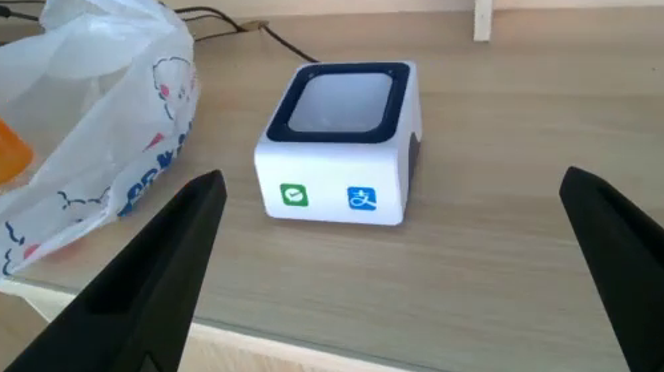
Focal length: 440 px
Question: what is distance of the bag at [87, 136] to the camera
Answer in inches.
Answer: approximately 11.9 inches

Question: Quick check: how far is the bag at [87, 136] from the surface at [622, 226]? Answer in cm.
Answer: approximately 31.3 centimetres

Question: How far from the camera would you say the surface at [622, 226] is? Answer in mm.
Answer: approximately 93 millimetres

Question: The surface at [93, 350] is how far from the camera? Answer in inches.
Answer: approximately 2.7 inches

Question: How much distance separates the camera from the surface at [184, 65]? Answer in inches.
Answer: approximately 14.7 inches

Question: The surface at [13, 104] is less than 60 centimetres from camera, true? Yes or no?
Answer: yes

